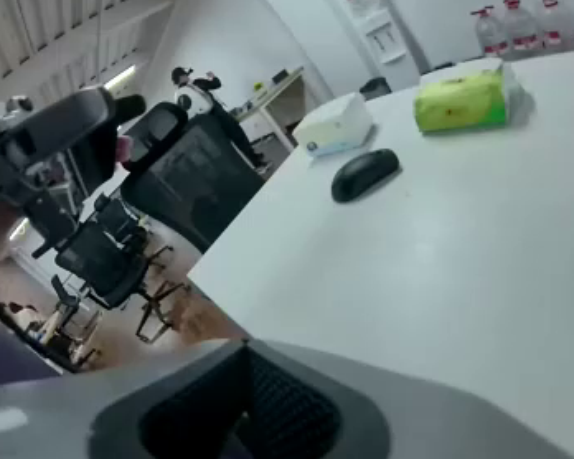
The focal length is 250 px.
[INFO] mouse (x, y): (365, 174)
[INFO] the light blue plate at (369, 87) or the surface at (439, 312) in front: no light blue plate in this image
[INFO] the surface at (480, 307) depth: 172 mm
